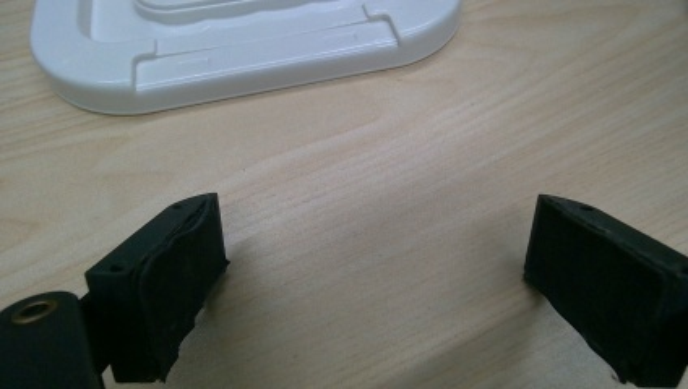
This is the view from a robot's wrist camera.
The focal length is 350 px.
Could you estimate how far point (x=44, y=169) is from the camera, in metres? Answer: around 0.117 metres
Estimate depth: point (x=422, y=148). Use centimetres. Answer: around 12.0 centimetres
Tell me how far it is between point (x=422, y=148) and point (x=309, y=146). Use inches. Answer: around 1.5 inches
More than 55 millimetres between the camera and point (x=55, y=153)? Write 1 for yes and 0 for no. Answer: 1
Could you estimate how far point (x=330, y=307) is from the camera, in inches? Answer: around 3.8 inches
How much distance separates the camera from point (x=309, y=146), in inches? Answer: around 4.7 inches
